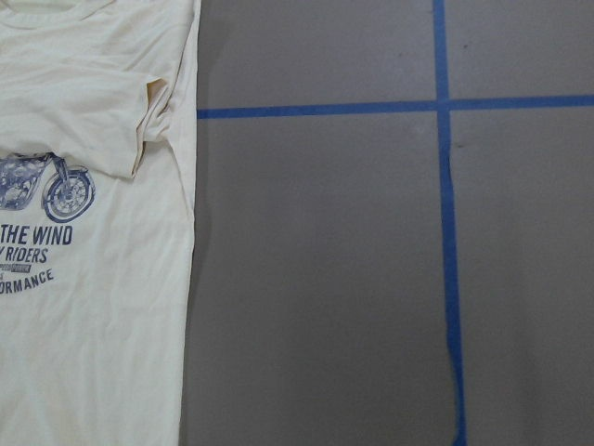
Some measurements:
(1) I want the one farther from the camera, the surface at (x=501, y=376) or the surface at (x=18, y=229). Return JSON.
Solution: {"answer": "surface at (x=18, y=229)"}
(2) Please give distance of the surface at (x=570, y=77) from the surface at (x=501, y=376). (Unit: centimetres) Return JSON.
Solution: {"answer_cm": 24.1}
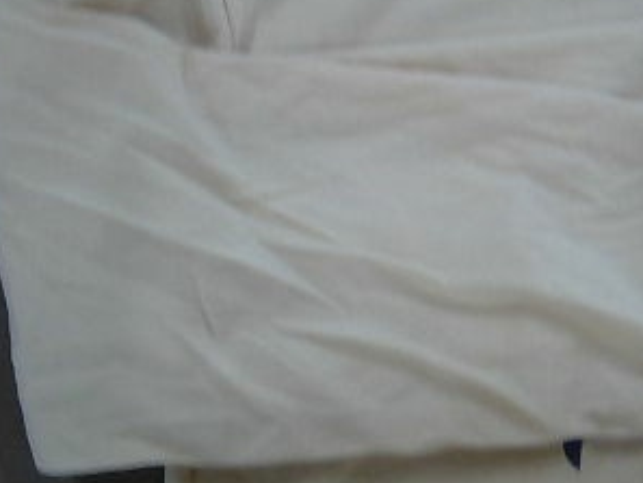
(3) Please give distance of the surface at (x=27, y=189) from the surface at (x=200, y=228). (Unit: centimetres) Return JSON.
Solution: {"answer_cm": 5.2}
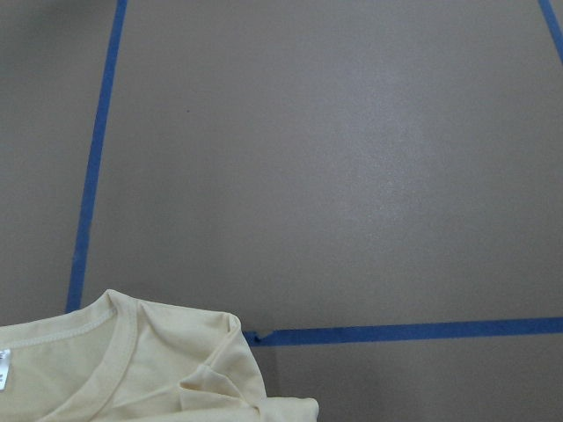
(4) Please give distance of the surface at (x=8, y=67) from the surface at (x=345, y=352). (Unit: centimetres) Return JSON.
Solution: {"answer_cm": 38.5}
